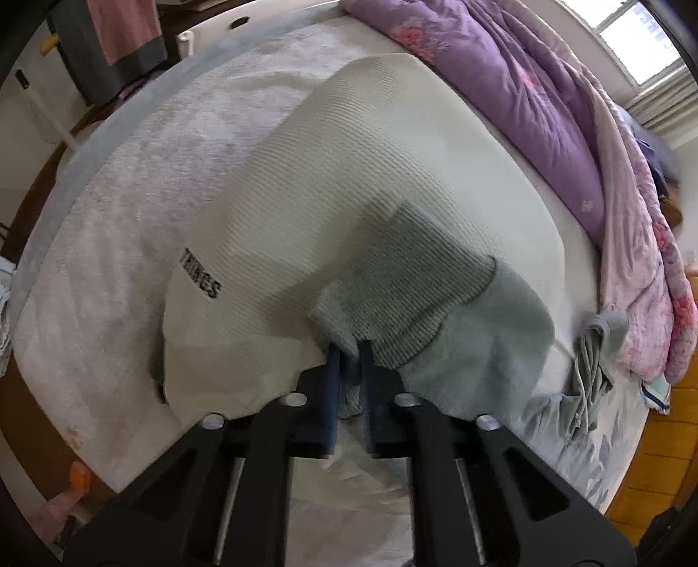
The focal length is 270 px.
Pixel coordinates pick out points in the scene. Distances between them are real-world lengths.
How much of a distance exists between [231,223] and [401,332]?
3.86 inches

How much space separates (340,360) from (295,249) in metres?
0.05

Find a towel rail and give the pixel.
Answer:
(49,45)

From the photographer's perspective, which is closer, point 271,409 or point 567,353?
point 271,409

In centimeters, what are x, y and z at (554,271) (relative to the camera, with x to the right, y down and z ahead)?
(16.1, -0.7, 16.4)

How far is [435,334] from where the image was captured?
11.5 cm

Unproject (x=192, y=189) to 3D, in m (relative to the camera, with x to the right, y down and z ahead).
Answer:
(-0.170, -0.100, 0.243)

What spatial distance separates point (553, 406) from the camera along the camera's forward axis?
328 millimetres

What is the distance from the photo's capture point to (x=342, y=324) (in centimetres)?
11.5

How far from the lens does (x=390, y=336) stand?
117mm

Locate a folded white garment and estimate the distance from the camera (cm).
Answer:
[305,174], 11.9 cm

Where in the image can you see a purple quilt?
[545, 87]

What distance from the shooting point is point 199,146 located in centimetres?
24.8

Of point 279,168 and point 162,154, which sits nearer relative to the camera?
point 279,168

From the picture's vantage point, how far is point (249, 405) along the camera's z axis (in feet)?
0.44

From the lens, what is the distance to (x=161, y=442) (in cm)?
20.8

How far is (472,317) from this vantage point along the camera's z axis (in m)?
0.12

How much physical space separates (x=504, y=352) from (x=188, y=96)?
44.7 cm

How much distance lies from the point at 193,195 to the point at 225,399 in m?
0.22

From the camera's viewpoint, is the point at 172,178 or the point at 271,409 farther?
the point at 172,178
